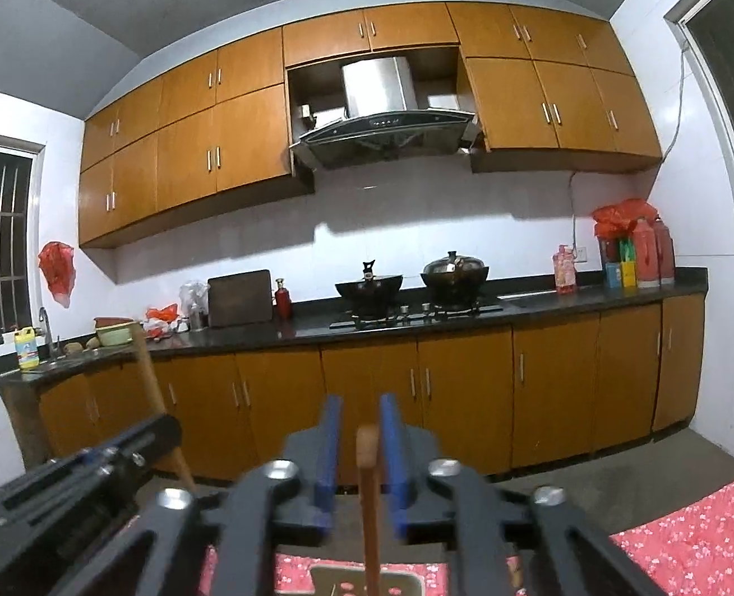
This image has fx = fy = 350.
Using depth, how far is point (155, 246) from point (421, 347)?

Estimated: 189 centimeters.

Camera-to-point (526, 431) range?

Maybe 126 centimeters.

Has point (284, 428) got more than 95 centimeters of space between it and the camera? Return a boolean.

true

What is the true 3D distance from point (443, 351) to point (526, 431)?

Close to 52 centimeters.

